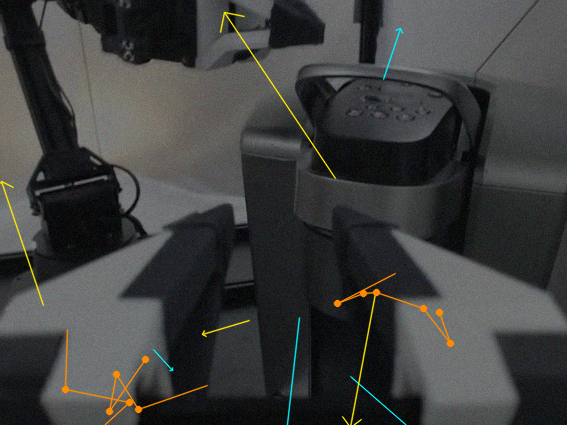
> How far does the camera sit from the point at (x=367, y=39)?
0.775 m
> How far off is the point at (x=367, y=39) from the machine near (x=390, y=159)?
0.524 m
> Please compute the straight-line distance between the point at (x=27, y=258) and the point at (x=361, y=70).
0.638 m
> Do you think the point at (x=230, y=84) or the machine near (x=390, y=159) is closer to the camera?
the machine near (x=390, y=159)
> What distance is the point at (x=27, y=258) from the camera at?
0.803 m
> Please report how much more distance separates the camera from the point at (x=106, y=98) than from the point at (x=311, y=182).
0.703 m
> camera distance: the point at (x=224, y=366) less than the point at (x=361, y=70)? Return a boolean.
false
